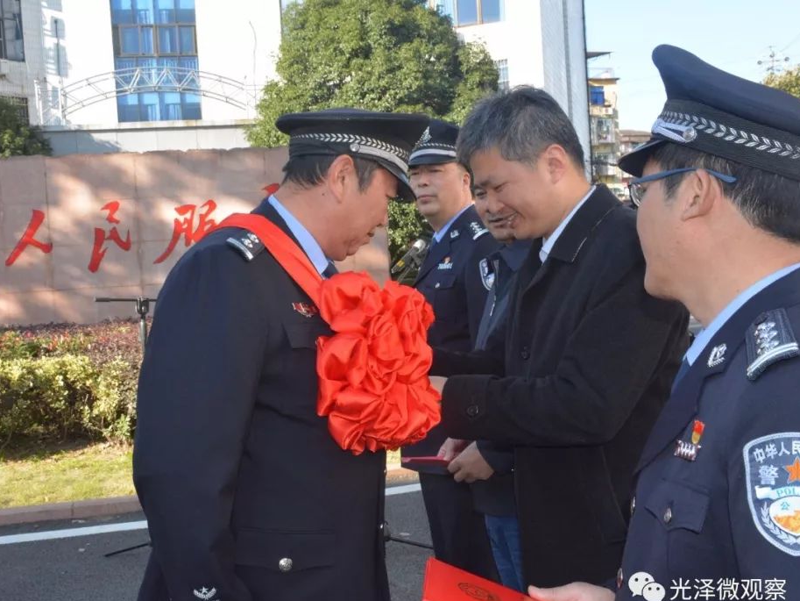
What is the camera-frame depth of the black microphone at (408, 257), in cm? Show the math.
Edge pixels: (427, 240), (394, 275)
True size parallel to the image plane ~ 23.7 cm
Apparent size = sqrt((427 - 394)**2 + (275 - 240)**2) = 48 px
Focal length ~ 900 px
Distance from the camera = focal length * true size / apparent size = 900 * 23.7 / 48 = 444.4 cm
